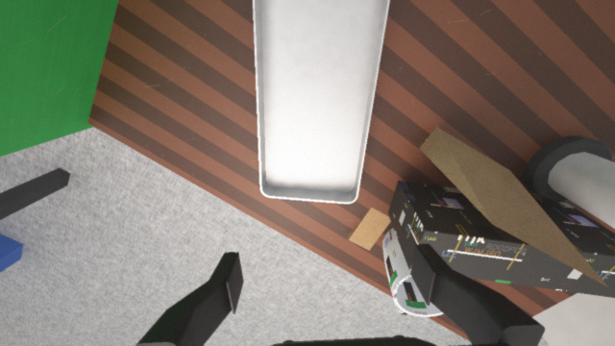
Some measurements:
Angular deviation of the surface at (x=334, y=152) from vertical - 90 degrees
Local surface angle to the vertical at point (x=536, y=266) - 90 degrees
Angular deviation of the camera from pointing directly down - 26 degrees
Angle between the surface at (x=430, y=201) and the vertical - 0 degrees
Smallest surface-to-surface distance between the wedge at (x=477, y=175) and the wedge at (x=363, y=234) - 114 millimetres
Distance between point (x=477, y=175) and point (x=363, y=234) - 195 millimetres
